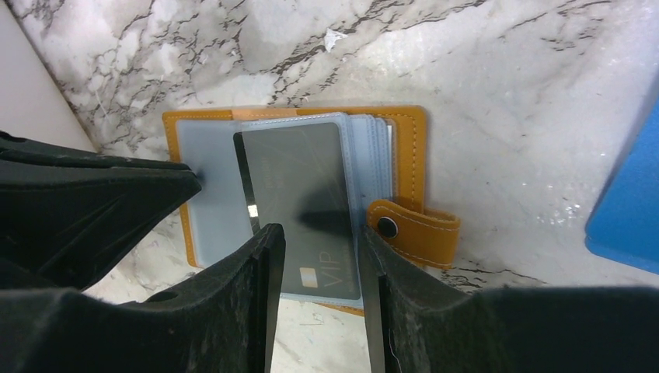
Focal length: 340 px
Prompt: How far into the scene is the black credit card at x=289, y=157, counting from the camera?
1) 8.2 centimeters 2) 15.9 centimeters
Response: 2) 15.9 centimeters

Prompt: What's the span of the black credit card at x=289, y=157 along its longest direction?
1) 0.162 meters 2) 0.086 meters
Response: 2) 0.086 meters

